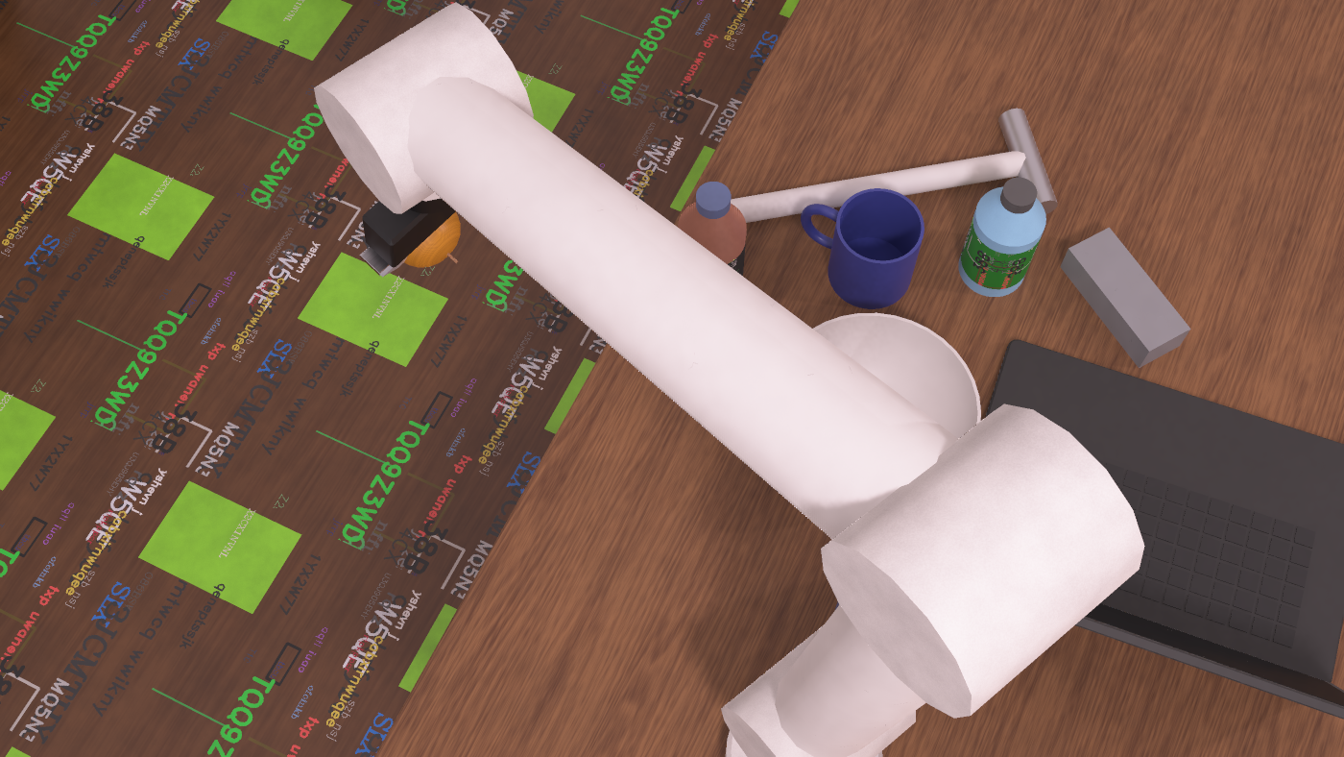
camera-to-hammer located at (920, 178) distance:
1.49 m
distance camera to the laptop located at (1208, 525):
1.34 m
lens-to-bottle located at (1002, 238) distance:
1.37 m
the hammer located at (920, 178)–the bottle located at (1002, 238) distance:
0.15 m
